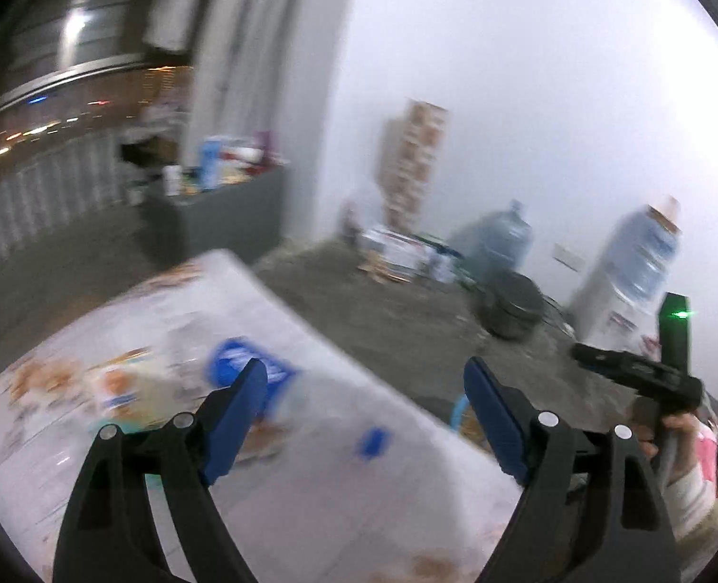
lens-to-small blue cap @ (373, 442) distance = 26.6 centimeters
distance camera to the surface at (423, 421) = 29.7 centimeters
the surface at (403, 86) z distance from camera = 128.4 centimeters
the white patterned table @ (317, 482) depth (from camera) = 22.4 centimeters
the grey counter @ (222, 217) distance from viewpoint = 93.6 centimeters
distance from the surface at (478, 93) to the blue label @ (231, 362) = 153.4 centimeters
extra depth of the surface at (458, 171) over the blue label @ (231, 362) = 113.6 centimeters
